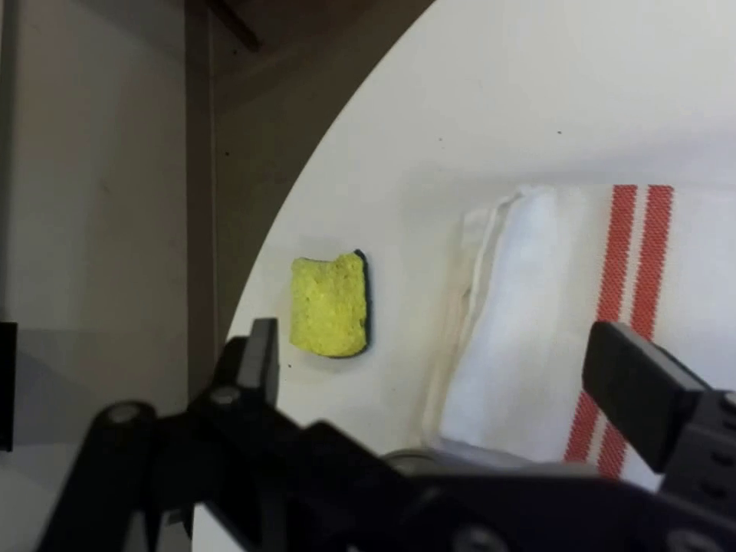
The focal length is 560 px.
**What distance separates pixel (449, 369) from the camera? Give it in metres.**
0.344 metres.

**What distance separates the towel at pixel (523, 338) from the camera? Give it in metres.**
0.324 metres.

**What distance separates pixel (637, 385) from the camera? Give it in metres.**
0.143 metres.

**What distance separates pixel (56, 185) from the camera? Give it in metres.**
1.212 metres.

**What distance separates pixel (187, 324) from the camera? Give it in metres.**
1.508 metres.

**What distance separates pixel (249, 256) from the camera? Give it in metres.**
1.554 metres.

